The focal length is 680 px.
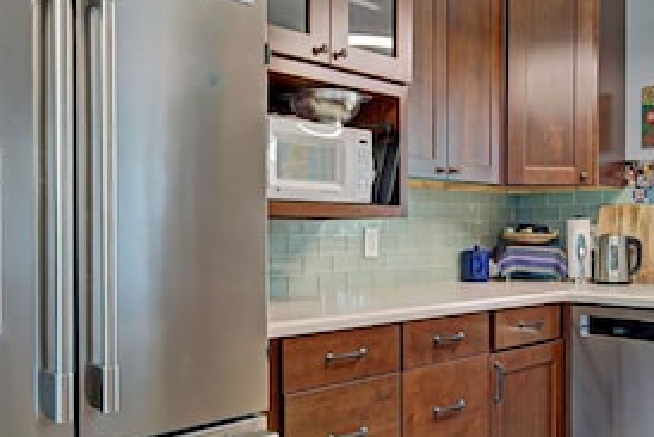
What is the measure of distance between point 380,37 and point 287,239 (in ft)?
2.63

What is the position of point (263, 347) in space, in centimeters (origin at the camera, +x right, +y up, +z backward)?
(-14, -30, -158)

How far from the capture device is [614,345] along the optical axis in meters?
2.53

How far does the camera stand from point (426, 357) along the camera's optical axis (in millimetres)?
2139

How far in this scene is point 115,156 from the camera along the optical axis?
130 centimetres

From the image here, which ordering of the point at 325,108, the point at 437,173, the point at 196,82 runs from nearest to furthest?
the point at 196,82, the point at 325,108, the point at 437,173

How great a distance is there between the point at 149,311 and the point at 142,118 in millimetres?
387

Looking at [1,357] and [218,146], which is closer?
[1,357]

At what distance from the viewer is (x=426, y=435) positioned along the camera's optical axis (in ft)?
7.03

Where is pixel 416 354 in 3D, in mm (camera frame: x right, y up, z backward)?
(285, -430, -2107)

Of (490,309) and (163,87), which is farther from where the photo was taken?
(490,309)

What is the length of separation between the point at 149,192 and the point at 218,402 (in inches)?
19.2

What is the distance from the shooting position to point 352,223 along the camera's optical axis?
2.79m

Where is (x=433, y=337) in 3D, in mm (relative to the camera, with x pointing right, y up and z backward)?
(346, -387, -2159)

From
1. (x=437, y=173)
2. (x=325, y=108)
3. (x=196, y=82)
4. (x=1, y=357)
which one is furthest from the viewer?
(x=437, y=173)

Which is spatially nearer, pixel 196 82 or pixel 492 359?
pixel 196 82

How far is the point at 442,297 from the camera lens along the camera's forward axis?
2410mm

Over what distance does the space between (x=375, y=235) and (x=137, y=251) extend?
1.62m

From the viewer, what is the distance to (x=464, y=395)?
7.45 ft

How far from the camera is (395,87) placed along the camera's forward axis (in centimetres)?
239

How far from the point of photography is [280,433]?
1746 millimetres

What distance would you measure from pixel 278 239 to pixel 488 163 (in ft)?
3.35

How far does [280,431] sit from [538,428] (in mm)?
1281
